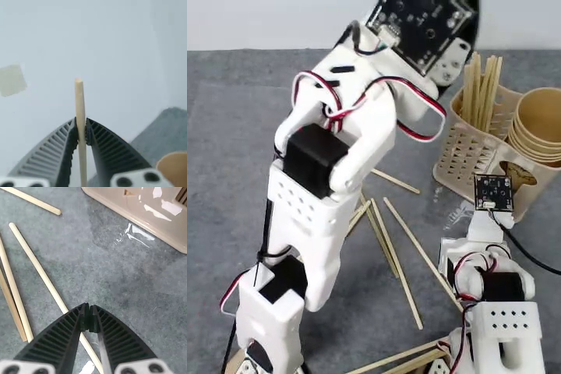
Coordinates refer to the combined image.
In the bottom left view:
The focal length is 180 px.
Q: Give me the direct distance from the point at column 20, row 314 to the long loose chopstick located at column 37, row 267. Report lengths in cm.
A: About 5.0 cm apart.
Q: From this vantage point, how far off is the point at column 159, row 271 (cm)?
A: Its depth is about 17.4 cm.
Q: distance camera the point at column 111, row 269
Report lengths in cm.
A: Depth: 17.9 cm.
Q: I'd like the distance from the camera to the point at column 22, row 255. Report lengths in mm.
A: The point at column 22, row 255 sits about 189 mm away.
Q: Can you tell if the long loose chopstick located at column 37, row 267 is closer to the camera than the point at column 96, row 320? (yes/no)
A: No.
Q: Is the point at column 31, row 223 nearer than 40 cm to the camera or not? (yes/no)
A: Yes.
